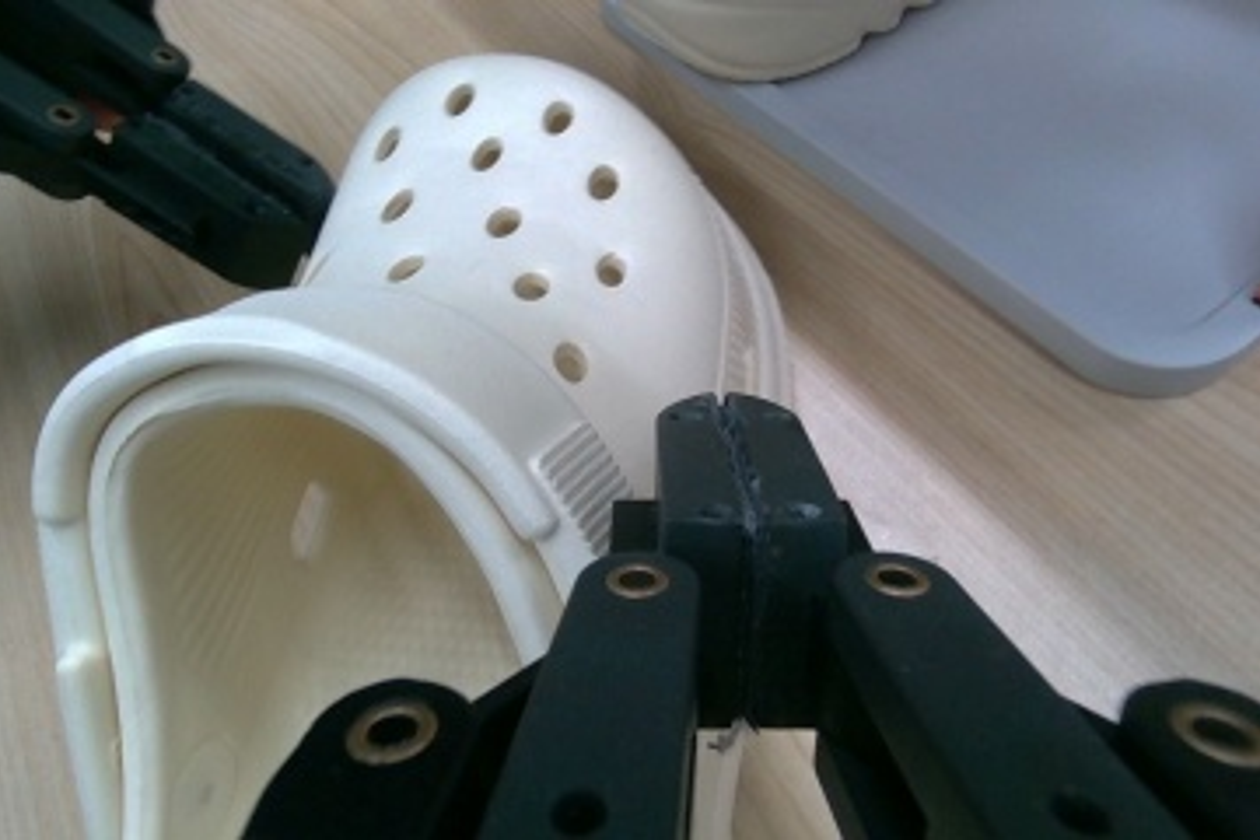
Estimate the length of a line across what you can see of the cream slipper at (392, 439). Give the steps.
Physical span ≈ 15.1 cm
Edge pixels: (66, 730), (691, 174)
Span in pixels = √((691 − 66)² + (730 − 174)²) = 837 px
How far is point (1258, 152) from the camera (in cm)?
18.3
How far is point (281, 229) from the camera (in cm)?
16.6
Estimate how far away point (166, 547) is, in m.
0.119
